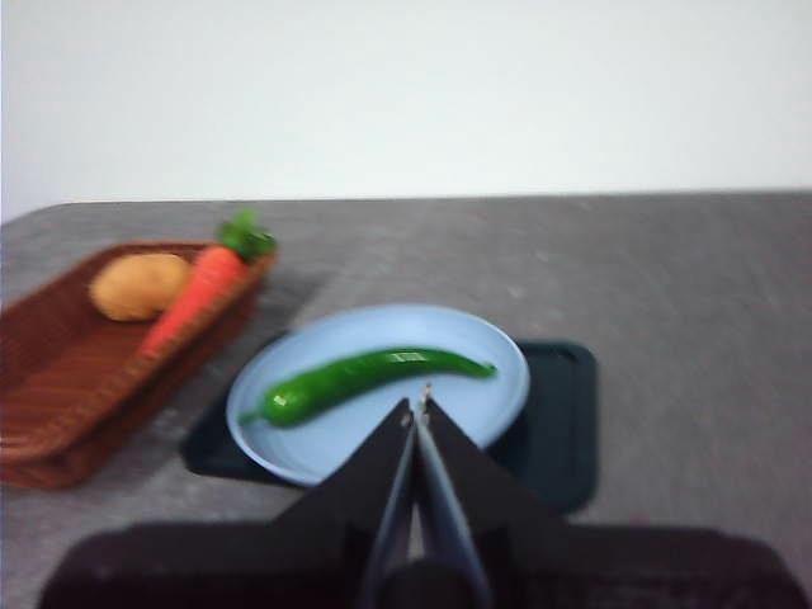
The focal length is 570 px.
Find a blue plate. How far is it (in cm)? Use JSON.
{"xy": [302, 453], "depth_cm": 36.4}
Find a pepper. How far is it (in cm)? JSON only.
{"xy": [297, 399], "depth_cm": 37.6}
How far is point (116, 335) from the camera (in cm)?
51.5
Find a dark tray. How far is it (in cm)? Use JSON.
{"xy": [548, 449], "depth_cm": 35.0}
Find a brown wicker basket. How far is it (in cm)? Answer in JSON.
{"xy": [78, 390], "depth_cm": 44.7}
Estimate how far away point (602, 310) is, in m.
0.486
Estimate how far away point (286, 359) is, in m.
0.429
